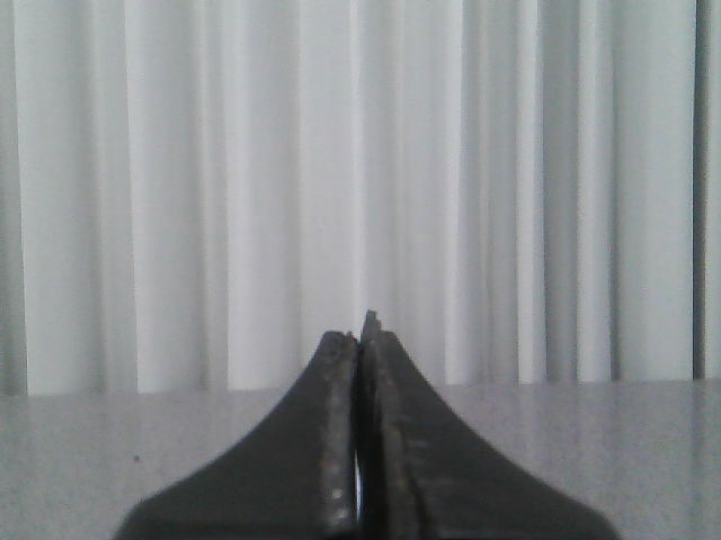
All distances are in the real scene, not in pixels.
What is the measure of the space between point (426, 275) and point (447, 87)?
26.6 cm

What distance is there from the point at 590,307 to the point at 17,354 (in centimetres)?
83.1

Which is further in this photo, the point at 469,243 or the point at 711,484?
the point at 469,243

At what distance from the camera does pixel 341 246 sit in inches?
31.10

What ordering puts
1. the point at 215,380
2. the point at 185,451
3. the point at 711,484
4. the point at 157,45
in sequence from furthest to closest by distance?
the point at 215,380 → the point at 157,45 → the point at 185,451 → the point at 711,484

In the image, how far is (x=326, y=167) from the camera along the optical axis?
782mm

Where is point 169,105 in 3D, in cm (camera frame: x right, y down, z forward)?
(-26.6, -19.4, 76.9)

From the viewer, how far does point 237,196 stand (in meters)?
0.77

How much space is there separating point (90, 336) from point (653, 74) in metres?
0.88

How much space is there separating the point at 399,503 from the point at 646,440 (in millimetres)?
614

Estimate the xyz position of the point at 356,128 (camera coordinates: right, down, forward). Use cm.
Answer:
(-0.7, -16.2, 76.8)

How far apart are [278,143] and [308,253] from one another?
0.16m

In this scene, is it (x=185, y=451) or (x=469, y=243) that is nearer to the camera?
(x=185, y=451)

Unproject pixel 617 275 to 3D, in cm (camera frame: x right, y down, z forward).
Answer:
(37.6, 4.4, 81.4)

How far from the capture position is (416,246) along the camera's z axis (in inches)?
31.64

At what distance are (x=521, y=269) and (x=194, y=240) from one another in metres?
0.47

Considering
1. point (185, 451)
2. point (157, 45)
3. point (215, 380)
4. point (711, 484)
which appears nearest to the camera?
point (711, 484)

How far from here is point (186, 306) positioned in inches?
31.62

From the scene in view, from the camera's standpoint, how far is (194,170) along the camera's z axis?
2.605 feet

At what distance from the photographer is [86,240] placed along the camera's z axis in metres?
0.80

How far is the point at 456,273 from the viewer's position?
779mm

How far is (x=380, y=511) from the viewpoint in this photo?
79mm
